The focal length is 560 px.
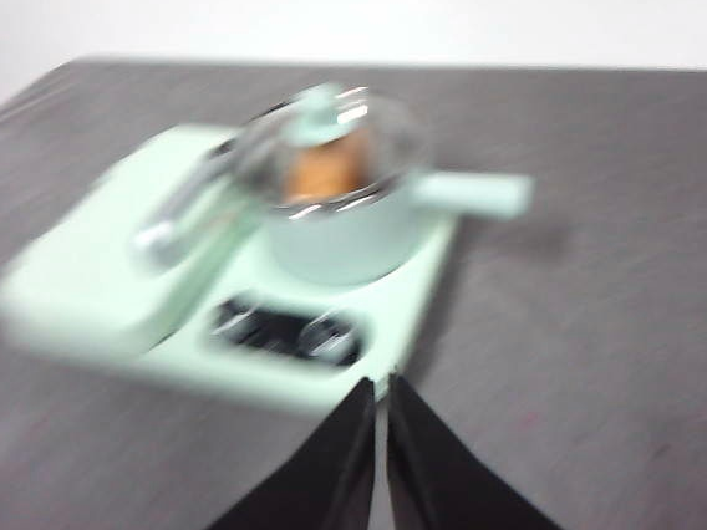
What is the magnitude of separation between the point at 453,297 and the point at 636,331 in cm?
15.2

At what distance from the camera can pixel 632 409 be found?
40.2 cm

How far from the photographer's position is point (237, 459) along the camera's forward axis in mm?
434

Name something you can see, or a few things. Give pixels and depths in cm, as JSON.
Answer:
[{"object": "orange-brown potato", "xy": [325, 168], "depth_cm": 44.0}, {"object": "steamer", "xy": [345, 245], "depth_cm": 42.8}, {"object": "lid", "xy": [331, 132], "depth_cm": 42.8}]

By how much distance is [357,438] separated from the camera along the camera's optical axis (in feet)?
0.306

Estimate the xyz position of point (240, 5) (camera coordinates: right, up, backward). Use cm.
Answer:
(-17.1, 39.7, -86.7)

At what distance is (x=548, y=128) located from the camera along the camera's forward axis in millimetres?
656

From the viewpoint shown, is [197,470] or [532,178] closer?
[197,470]

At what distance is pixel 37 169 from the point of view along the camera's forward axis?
79.4 cm

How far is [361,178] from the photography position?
1.459 feet

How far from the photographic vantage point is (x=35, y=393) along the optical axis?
20.33 inches

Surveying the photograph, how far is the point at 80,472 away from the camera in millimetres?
451

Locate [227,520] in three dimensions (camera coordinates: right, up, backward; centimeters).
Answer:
(-1.6, -3.3, -7.3)

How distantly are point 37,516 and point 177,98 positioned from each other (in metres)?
0.626

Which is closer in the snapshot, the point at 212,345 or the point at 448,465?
the point at 448,465

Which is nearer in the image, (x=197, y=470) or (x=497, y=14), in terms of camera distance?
(x=197, y=470)

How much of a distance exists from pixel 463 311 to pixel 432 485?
42.3 cm

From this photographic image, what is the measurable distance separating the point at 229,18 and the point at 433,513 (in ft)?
3.084
